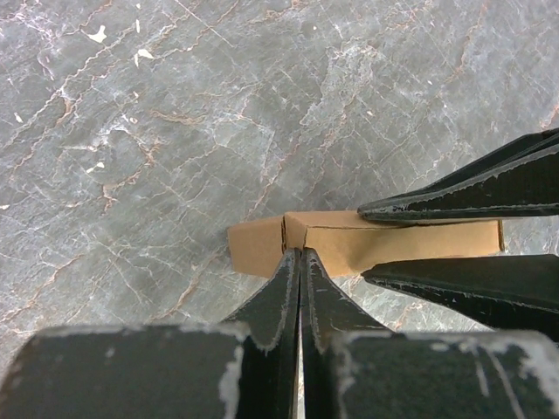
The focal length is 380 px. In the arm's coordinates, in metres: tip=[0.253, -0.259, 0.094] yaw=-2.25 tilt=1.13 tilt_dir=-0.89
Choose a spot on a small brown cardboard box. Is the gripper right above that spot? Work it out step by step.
Small brown cardboard box: pixel (355, 243)
Going straight down, the gripper lands at: (258, 265)
Error right in the picture ≈ 0.023 m
Error up in the picture ≈ 0.006 m
Picture right, in the arm's axes = (cos(yaw), sin(yaw)) = (cos(-2.25), sin(-2.25)) = (-0.628, -0.778)
Picture up, in the arm's axes = (-sin(yaw), cos(yaw)) = (0.778, -0.628)
Move = error right · picture right + error up · picture up = 0.023 · (-0.628, -0.778) + 0.006 · (0.778, -0.628) = (-0.010, -0.022) m
Target = tip + move = (0.253, -0.259) + (-0.010, -0.022) = (0.243, -0.281) m
Distance to move = √((-0.010)² + (-0.022)²) = 0.024 m
Lined up (within 0.02 m)? 0.024 ≥ 0.02, so no
